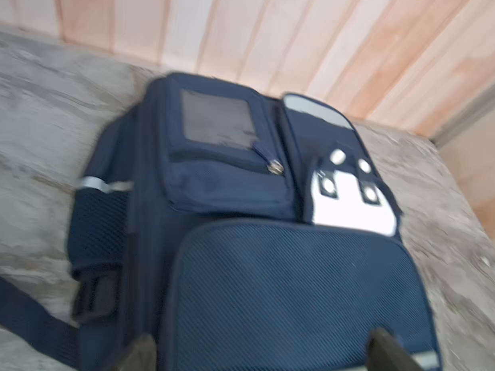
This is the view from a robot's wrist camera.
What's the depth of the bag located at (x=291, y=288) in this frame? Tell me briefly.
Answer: 7.9 inches.
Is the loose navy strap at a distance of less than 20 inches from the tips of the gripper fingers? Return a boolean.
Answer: True
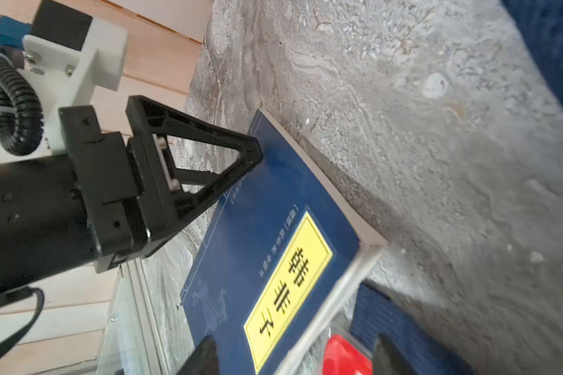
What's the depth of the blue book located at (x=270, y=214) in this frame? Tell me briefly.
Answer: 7.4 inches.
